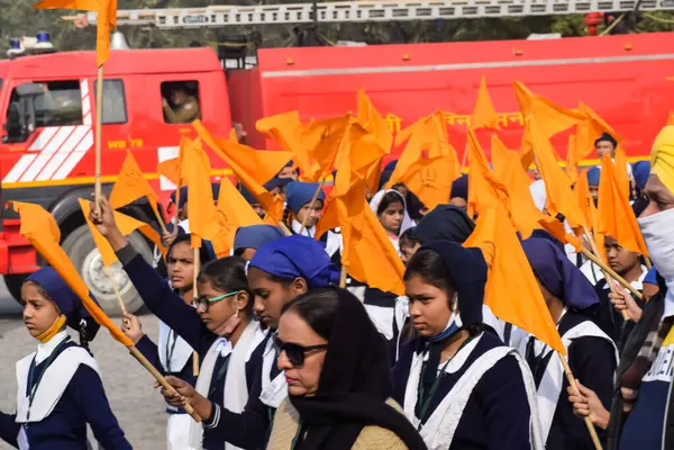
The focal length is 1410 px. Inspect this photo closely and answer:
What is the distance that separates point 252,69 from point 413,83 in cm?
163

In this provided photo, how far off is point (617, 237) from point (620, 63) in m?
8.67

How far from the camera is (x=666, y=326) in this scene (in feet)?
11.3

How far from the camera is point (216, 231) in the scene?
689 centimetres

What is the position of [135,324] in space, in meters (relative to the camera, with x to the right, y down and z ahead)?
(-0.81, 0.40, 5.65)

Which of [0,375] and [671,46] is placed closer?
[0,375]

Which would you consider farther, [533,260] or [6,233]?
[6,233]

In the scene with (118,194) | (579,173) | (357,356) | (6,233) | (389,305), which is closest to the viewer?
(357,356)

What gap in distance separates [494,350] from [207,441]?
103 cm

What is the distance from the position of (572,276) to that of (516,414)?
3.34ft

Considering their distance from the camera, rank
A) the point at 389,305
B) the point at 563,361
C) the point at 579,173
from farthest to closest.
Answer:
1. the point at 579,173
2. the point at 389,305
3. the point at 563,361

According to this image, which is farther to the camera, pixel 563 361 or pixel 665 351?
pixel 563 361

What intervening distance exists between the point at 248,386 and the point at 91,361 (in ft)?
3.03

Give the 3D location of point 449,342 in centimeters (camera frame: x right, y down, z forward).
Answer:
(33, 34, 410)

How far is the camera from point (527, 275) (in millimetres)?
4570

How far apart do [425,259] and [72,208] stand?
9.86m

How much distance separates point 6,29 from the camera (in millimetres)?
34781

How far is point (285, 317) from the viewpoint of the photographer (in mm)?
3219

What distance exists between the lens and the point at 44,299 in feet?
17.7

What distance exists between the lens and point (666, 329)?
11.3 feet

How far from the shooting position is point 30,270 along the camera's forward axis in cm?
1359

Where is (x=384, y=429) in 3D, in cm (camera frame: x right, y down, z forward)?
(10, 44, 305)

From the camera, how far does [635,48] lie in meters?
14.5
